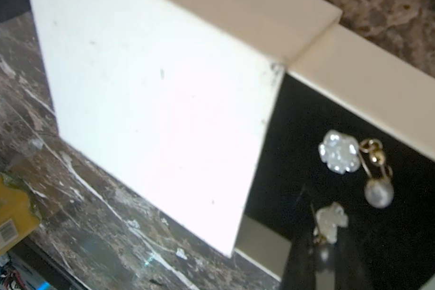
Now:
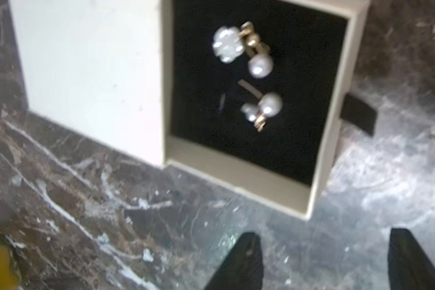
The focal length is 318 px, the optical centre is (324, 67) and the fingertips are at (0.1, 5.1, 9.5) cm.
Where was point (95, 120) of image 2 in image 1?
[153, 186]
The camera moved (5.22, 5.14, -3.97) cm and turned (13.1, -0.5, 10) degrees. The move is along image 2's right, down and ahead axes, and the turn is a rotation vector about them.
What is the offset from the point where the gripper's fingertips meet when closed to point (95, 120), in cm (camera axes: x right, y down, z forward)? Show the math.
Match in image 1: (153, 186)
Lens distortion: small
Without the rotation = (153, 186) rotated by (-13.1, 0.5, -10) degrees = (167, 311)
Parallax in y = 311 - 120 = 191 px
Pixels from centre = 311 - 67 = 244 px
Depth = (focal length * move down - pixels from centre * move ahead) / parallax = (318 * 5.14 - 244 * (-3.97)) / 191 = (1634.52 - (-968.68)) / 191 = 2603.2 / 191 = 13.6 cm
Right of the camera: about -9.9 cm
Down from the camera: about 2.1 cm
From the fingertips = (right, down, depth) - fingertips = (-9.9, 2.1, 13.6) - (0.1, 5.1, 9.5) = (-10.0, -3.0, 4.1) cm
Would closing now pinch that exact spot? no
